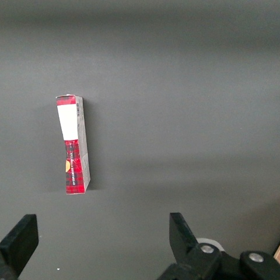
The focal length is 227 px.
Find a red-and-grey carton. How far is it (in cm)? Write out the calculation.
Position in the image: (74, 146)
Endpoints: (68, 94), (79, 193)
Apparent size = √((79 − 68)² + (193 − 94)²) = 100 px
True size ≈ 21.2 cm
Depth = focal length × true size / apparent size = 227 × 21.2 / 100 = 48.1 cm
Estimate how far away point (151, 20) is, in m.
0.48
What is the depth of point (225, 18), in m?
0.48
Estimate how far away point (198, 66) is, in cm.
50.2
